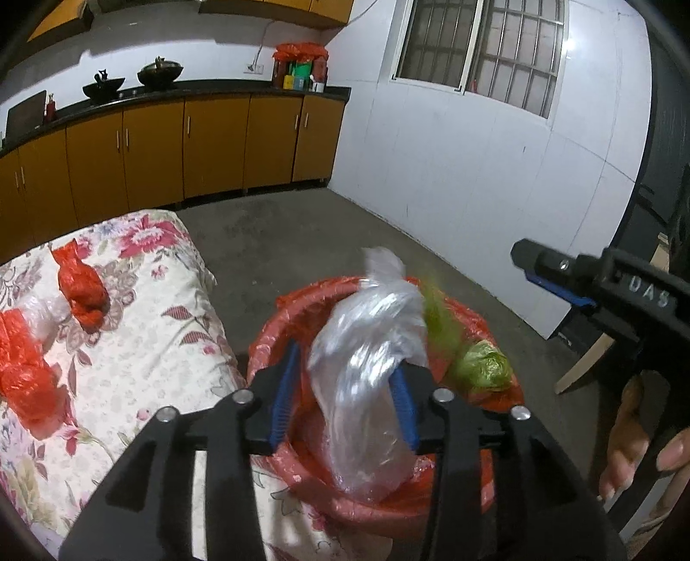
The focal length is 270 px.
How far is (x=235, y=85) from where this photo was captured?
153.4cm

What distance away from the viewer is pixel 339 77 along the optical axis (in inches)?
65.24

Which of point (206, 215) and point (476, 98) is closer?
point (476, 98)

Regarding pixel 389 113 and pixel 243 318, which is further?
pixel 389 113

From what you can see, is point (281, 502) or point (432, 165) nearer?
point (281, 502)

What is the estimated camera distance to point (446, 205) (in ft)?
4.586

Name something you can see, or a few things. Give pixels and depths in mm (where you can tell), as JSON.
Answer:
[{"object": "flowered cloth", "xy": [142, 345], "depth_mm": 188}, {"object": "crumpled clear plastic bag", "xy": [367, 367]}, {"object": "red-lined bin", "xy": [276, 337], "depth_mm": 235}]

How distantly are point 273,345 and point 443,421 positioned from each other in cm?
18.3

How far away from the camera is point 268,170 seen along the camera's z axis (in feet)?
5.567

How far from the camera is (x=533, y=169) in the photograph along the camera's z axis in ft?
3.108

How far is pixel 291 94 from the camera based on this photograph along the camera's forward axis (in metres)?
1.427

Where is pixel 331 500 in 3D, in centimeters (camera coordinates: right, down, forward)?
(-0.8, 14.1, 12.8)

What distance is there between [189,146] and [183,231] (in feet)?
4.170

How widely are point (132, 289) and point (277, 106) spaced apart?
166.8 cm

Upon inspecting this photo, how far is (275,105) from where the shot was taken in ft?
4.644

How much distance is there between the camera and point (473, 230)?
131.3 cm

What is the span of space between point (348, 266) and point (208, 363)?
1.104m

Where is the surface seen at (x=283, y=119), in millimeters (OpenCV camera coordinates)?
(-408, -1090, 1512)
